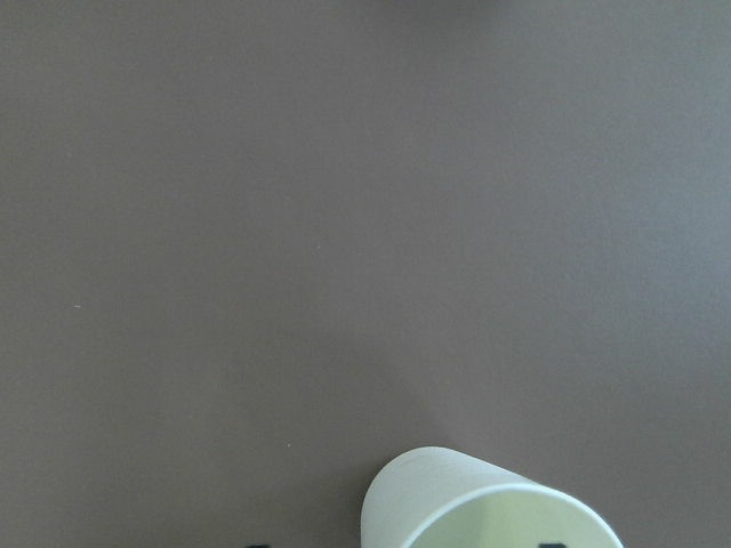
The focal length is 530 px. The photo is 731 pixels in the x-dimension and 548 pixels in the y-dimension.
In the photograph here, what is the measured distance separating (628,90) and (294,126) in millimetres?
159

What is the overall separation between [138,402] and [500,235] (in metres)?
0.165

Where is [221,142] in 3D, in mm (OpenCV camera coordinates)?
(-59, -55, 218)

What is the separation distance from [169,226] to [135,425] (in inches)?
3.09

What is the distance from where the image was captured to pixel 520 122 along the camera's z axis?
240mm

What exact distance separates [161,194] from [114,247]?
2.7cm

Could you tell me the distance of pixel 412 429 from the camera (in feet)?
0.730

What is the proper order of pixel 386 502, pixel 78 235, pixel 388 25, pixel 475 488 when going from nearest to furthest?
pixel 475 488, pixel 386 502, pixel 78 235, pixel 388 25

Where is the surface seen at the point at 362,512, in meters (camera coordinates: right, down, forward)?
(-0.001, 0.093, 0.211)

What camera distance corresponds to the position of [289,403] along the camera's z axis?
21.5cm

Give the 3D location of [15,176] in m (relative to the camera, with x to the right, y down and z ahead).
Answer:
(-0.135, -0.039, 0.204)

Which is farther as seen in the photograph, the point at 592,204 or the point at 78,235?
the point at 592,204

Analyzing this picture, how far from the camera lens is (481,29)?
9.46 inches

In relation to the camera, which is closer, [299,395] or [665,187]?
[299,395]

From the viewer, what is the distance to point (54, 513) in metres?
0.198

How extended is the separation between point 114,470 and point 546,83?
0.245 metres

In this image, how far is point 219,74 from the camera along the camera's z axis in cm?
22.0

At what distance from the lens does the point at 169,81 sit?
0.709 feet

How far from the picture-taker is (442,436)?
0.224 meters

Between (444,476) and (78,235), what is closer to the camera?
(444,476)

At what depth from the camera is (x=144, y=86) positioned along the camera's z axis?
0.703ft

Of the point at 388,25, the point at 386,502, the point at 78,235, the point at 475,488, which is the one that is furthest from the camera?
the point at 388,25
